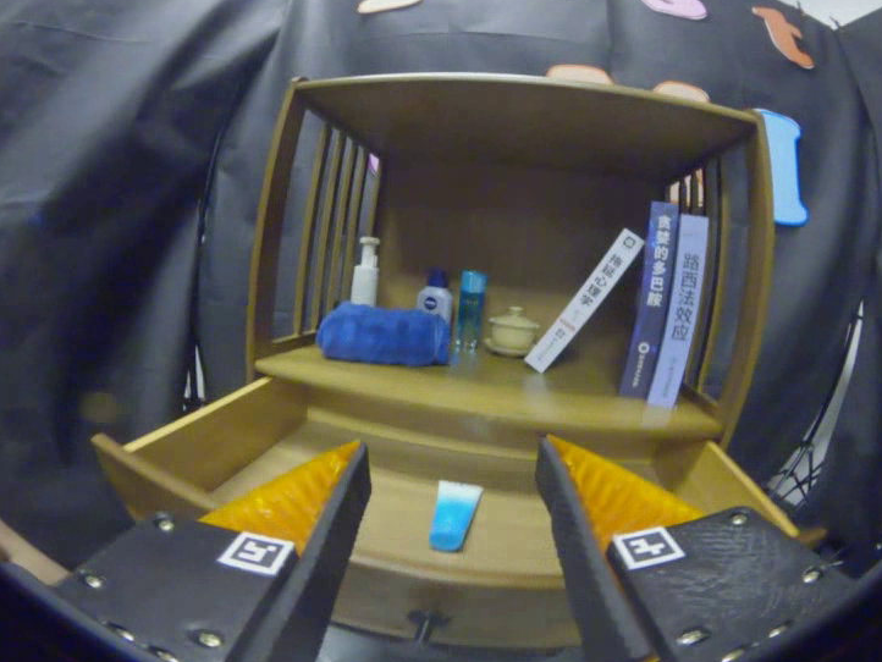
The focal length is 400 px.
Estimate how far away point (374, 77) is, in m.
0.401
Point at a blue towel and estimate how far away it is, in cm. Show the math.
Pixel: (375, 335)
Edge pixels: (320, 329), (448, 341)
Size in pixels = sqrt((448 - 320)^2 + (341 - 329)^2) = 129 px
True size: about 16.8 cm
Depth = focal length * true size / size in pixels = 400 * 16.8 / 129 = 52.1 cm
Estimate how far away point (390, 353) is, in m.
0.496
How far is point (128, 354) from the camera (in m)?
0.587
